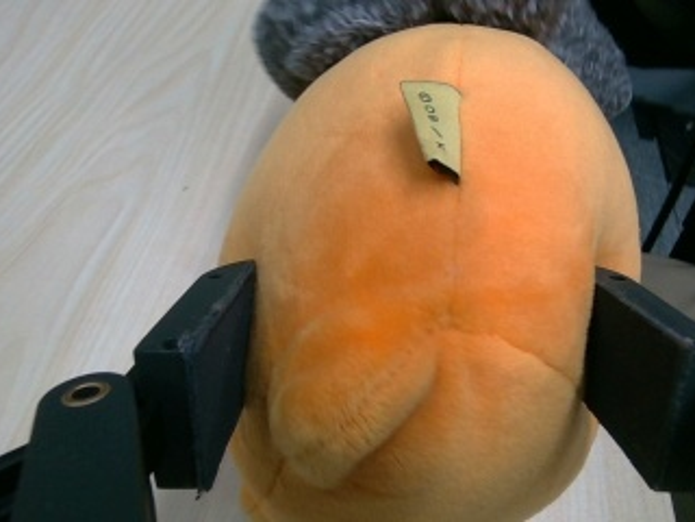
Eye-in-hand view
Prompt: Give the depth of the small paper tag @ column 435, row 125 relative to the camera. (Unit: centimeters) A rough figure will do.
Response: About 8 centimeters.

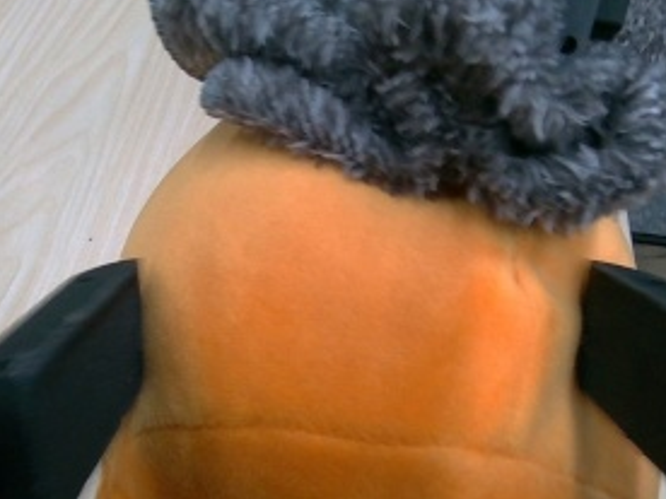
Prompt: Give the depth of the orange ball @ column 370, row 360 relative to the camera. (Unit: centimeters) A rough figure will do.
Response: About 8 centimeters.

